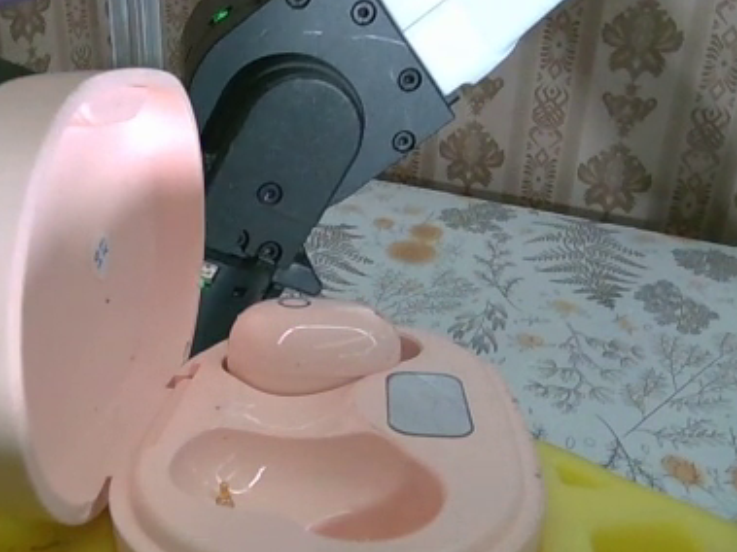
Q1. Say the depth of the lid at (57, 259).
Options: 0.030 metres | 0.066 metres
A1. 0.066 metres

Q2. What's the biggest dimension of the pink earbud at (296, 346)?
Options: 0.020 metres | 0.040 metres | 0.005 metres | 0.010 metres
A2. 0.020 metres

Q3. the pink earbud at (296, 346), width
A3. 0.011 metres

Q4. What is the distance between the camera and the pink charging case at (325, 504)?
Options: 0.121 metres | 0.068 metres
A4. 0.068 metres

